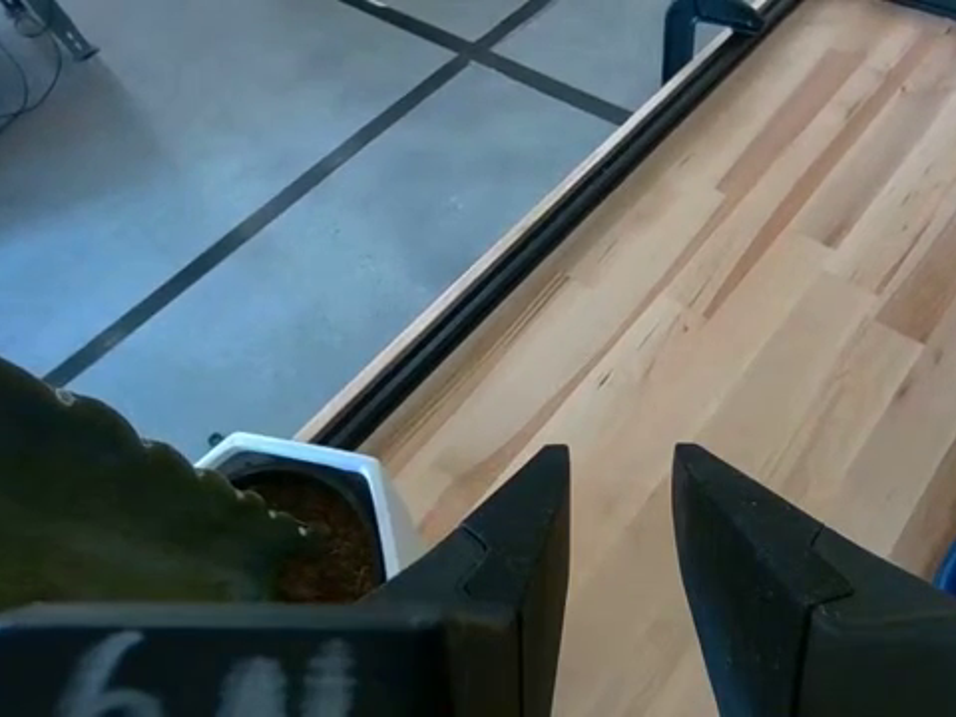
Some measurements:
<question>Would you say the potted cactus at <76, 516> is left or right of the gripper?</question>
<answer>left</answer>
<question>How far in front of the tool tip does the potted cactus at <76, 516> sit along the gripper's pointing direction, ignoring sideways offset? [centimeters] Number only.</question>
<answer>4.6</answer>
